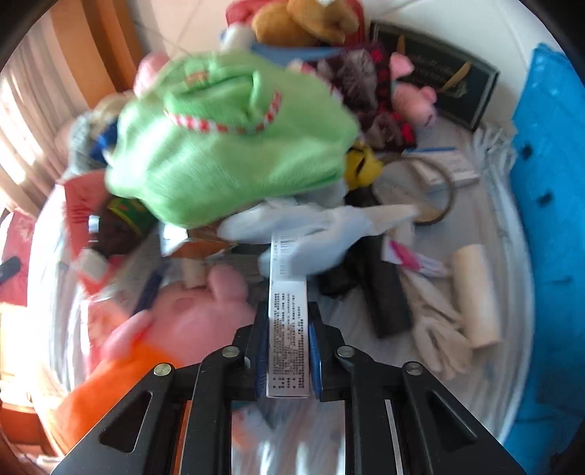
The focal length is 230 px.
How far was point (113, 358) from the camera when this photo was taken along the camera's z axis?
0.289ft

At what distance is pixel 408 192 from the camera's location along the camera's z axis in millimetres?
250

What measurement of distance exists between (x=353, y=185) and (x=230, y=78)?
147 mm

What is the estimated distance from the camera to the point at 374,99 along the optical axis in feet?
0.836

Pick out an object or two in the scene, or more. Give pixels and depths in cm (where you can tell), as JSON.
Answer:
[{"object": "pink plush", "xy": [190, 314], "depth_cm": 13.1}, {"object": "long white paper tag", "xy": [287, 329], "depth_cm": 10.0}, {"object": "blue crate", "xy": [548, 219]}, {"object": "green crocodile toy", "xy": [226, 146], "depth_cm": 12.3}]

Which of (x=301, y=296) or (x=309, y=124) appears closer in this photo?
(x=301, y=296)

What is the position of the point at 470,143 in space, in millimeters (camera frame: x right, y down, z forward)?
(350, -205, 294)

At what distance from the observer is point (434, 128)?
0.318m

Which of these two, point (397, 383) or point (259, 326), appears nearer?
point (397, 383)

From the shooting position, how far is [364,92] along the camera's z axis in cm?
24.4

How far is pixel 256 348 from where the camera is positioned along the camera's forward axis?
3.21 inches

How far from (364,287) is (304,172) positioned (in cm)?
12.4

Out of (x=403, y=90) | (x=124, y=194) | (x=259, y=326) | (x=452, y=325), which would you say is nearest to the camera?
(x=259, y=326)

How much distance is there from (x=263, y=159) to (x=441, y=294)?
19.6 centimetres

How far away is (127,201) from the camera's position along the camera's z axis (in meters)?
0.145

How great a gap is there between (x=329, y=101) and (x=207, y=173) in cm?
13.8

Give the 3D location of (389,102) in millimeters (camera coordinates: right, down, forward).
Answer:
(150, -218, 261)

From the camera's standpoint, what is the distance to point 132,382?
0.082m
